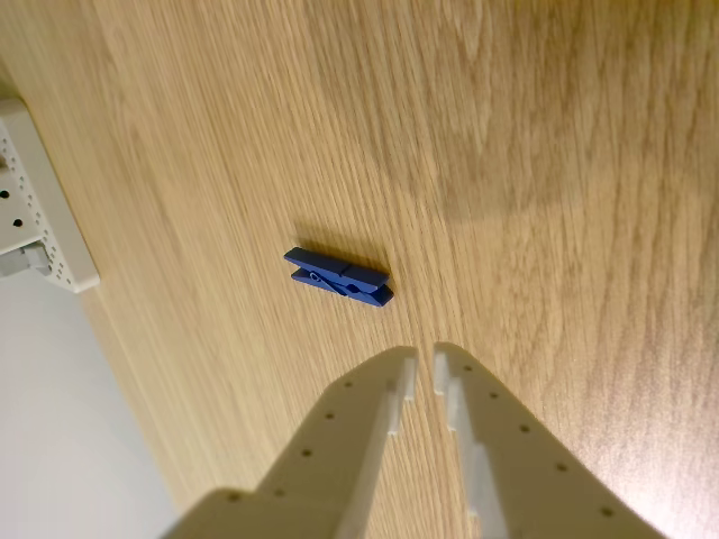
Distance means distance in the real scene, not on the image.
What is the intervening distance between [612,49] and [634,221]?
4.2 cm

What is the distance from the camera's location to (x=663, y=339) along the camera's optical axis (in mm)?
116

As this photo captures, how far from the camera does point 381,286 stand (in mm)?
167

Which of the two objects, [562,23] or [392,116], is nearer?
[562,23]

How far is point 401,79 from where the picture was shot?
0.134 meters

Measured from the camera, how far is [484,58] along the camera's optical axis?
0.117 meters

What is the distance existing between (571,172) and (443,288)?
58 mm

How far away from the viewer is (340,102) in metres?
0.149

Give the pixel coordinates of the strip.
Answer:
(51, 219)

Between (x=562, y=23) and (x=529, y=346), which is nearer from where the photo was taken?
(x=562, y=23)

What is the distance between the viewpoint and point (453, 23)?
0.382 feet

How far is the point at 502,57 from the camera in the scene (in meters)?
0.113

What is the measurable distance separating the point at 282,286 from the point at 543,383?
0.111 meters

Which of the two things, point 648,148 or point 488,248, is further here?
point 488,248

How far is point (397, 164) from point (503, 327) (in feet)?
0.193

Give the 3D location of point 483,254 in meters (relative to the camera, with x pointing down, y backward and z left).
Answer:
(0.000, -0.144, -0.039)

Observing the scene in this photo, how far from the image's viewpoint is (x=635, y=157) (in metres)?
0.103

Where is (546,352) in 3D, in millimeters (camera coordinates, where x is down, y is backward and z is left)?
(29, -144, -60)

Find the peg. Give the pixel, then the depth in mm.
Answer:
(338,277), 172 mm
